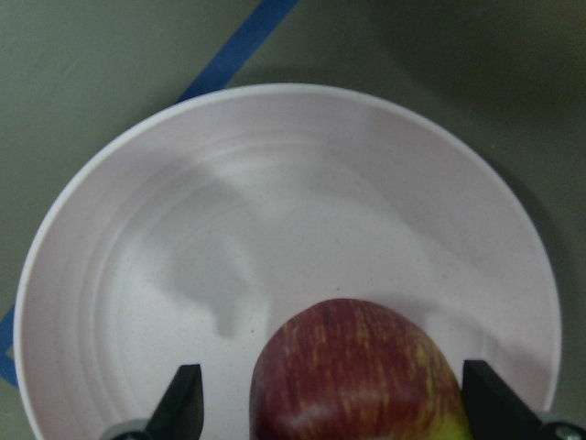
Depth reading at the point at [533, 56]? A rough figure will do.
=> Approximately 16cm.
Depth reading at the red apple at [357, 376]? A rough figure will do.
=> Approximately 12cm.
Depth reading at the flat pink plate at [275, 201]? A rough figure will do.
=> Approximately 17cm.
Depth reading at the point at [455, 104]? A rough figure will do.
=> Approximately 16cm.
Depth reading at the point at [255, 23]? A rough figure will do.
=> Approximately 16cm.
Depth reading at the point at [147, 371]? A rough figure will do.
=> Approximately 18cm.
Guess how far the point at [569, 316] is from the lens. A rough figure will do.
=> Approximately 18cm.
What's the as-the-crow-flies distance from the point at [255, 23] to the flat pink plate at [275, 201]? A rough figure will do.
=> Approximately 7cm.
